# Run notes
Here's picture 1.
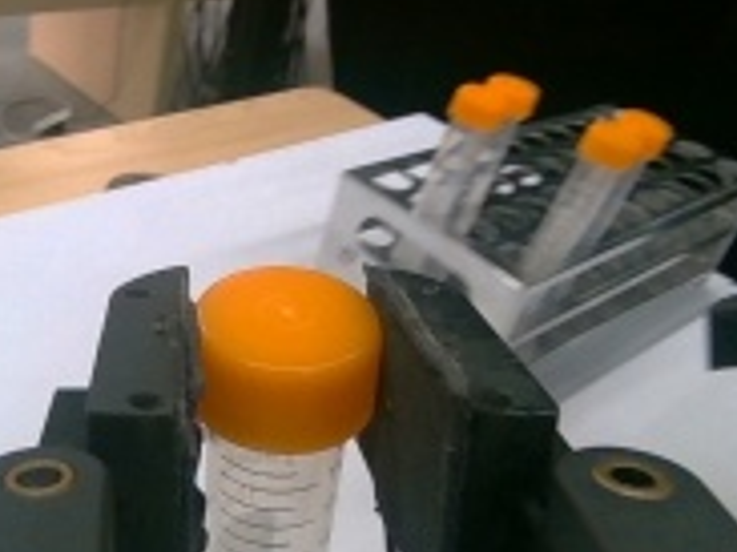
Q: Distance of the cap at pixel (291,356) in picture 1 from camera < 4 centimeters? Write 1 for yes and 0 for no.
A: 0
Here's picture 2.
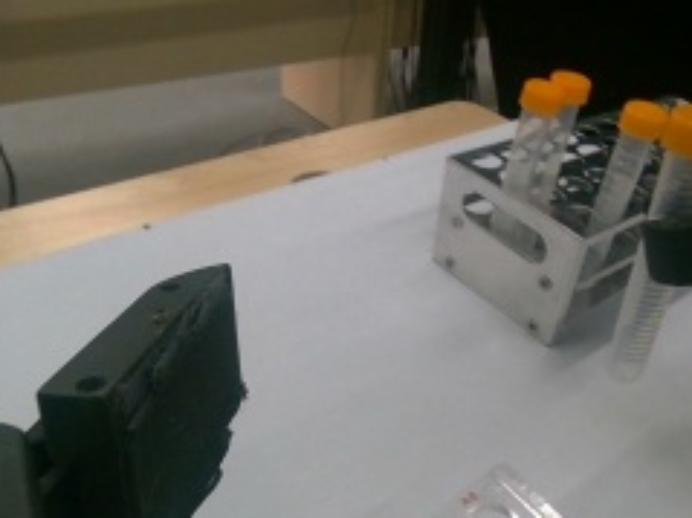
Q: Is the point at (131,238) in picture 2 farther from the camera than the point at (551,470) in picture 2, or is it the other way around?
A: The point at (131,238) in picture 2
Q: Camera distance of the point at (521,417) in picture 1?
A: 8 centimeters
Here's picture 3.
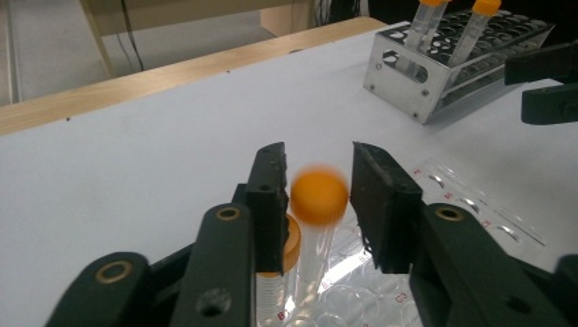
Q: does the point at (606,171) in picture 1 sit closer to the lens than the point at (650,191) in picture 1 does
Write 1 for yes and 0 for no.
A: 1
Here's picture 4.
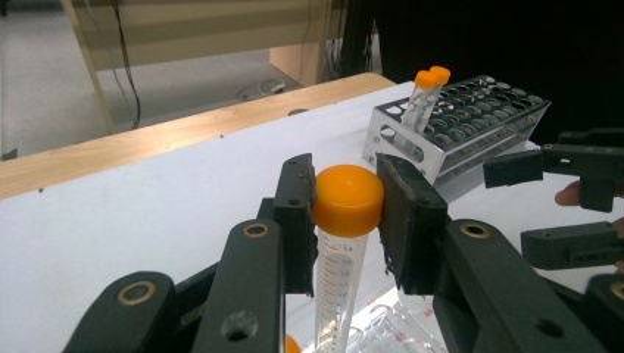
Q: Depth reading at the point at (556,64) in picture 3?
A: 22 centimeters
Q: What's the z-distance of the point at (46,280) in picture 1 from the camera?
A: 40 centimeters
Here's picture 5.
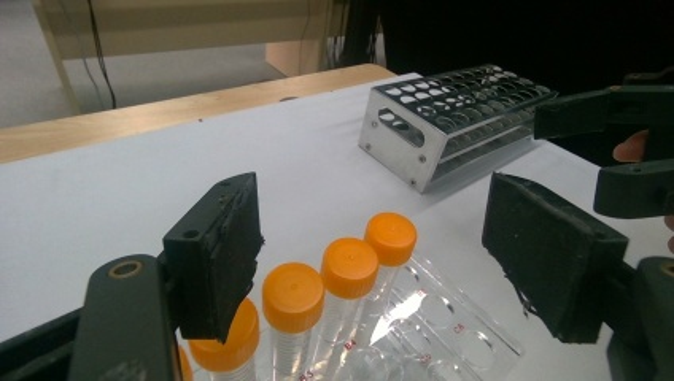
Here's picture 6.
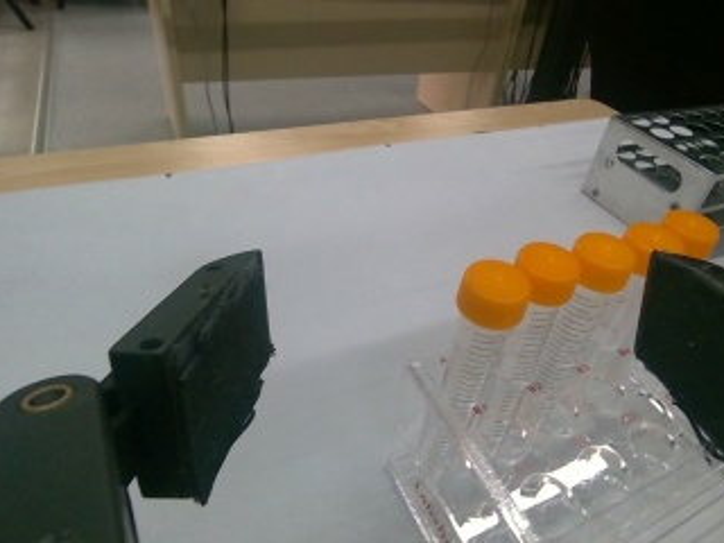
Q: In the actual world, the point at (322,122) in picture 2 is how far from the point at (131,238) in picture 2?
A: 193 centimeters
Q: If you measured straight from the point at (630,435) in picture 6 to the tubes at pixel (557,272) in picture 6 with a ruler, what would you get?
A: 7 centimeters
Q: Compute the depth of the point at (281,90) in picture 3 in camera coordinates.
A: 39 centimeters
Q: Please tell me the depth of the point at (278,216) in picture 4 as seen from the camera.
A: 8 centimeters
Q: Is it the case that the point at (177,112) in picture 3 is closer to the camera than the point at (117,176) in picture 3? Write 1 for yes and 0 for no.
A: 0
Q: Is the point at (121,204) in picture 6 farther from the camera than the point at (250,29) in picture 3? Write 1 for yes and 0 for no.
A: 0
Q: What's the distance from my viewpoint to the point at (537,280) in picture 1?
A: 37 centimeters
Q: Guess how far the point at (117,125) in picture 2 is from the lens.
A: 218 centimeters
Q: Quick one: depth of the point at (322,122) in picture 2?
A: 228 centimeters
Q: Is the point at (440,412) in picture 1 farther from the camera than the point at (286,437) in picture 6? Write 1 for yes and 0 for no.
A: 0
